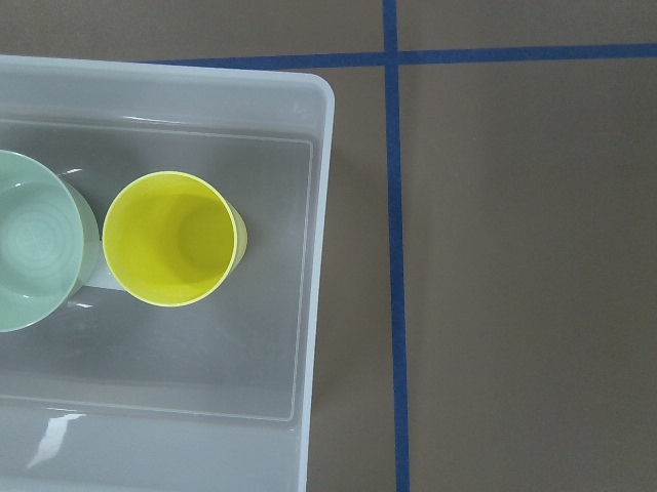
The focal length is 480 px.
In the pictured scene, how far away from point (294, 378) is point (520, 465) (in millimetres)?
179

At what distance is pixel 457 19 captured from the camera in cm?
34.6

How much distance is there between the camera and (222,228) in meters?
0.348

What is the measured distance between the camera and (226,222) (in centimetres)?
34.8

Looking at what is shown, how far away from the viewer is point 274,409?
0.352 m

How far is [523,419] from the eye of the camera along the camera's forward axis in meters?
0.351

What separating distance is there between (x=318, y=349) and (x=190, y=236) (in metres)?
0.126

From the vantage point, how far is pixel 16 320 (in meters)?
0.329

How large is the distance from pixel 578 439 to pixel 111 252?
347mm

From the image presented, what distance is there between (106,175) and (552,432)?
380mm

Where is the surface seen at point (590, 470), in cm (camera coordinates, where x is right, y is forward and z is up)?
(19.3, 35.0, -16.4)

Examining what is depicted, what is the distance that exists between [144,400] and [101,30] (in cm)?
27.6

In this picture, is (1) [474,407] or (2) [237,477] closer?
(2) [237,477]

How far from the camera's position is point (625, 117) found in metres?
0.345

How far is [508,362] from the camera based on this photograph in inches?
13.79

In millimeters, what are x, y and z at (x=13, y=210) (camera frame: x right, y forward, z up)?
(-234, 354, 28)

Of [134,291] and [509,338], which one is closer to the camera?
[134,291]

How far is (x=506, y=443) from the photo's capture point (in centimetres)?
35.1

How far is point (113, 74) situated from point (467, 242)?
0.830 feet

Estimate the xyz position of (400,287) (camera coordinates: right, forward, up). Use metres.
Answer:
(0.053, 0.351, -0.028)

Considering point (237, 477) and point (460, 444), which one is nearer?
point (237, 477)
